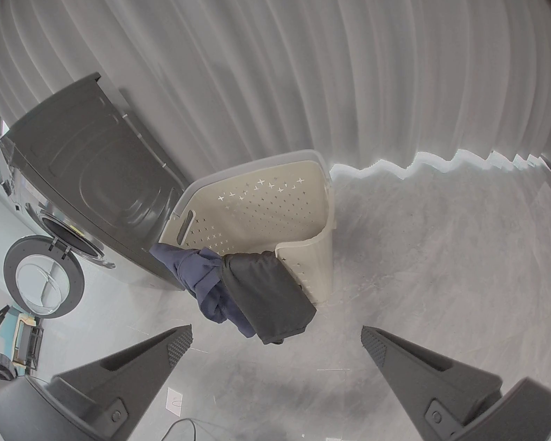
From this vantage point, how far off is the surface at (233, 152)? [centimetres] ~81.1 centimetres
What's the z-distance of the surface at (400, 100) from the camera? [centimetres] ~52.2 centimetres
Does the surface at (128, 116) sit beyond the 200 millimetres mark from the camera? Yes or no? yes
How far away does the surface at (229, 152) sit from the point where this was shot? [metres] ~0.801 metres
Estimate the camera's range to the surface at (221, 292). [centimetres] ~37.6 centimetres
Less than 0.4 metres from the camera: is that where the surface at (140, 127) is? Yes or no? no
